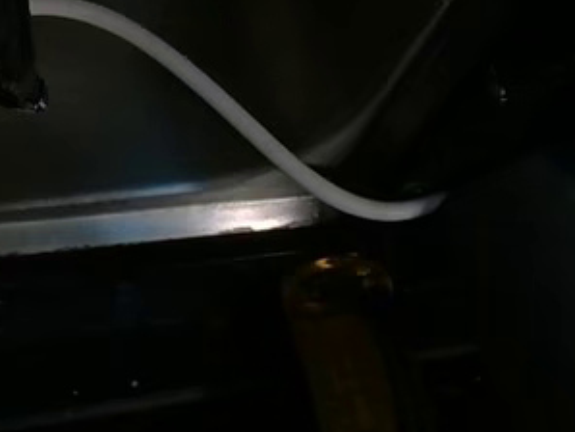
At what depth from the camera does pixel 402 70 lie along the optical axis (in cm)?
37.1

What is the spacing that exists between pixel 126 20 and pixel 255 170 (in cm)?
11.5

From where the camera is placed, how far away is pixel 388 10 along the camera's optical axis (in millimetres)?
365

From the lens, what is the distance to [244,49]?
1.466 ft

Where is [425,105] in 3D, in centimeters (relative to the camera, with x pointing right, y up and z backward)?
(6.6, 5.4, -37.7)

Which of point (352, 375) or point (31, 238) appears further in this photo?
point (352, 375)

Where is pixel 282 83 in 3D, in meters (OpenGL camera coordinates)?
(-0.004, 0.076, -0.434)

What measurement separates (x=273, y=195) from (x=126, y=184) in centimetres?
8.6

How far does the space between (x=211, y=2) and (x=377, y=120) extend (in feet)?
0.46

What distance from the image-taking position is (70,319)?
465 millimetres

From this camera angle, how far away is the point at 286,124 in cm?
43.5

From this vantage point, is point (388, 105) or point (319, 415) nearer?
point (388, 105)

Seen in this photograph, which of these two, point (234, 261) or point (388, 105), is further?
point (234, 261)

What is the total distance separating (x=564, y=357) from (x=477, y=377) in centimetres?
6.5

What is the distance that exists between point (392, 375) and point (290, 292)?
0.276 ft

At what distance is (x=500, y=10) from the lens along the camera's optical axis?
0.32 metres

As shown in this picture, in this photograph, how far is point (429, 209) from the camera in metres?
0.43

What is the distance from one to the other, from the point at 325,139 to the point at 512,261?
0.12 m

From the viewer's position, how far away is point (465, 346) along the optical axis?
1.454 ft

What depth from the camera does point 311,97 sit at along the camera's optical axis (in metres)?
0.43

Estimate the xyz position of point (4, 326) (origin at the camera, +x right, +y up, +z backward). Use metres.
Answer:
(-0.172, -0.067, -0.448)
